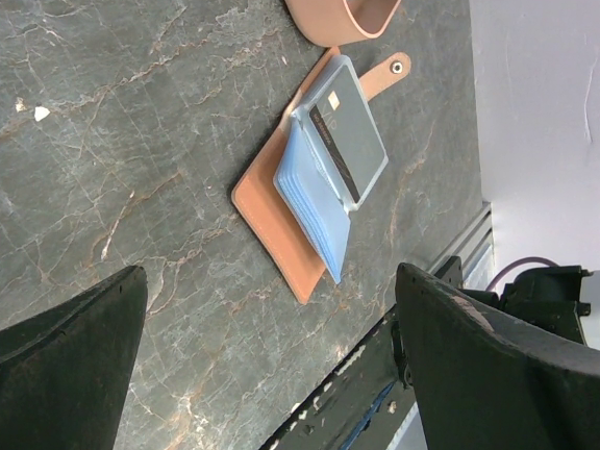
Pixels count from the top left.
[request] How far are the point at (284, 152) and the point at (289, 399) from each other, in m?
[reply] about 0.161 m
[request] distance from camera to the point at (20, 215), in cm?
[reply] about 15.7 cm
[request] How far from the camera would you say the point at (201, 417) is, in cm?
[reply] about 23.3 cm
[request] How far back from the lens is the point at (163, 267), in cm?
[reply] about 21.0 cm
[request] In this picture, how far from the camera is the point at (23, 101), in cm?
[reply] about 15.7 cm
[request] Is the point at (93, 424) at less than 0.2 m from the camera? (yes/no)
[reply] yes
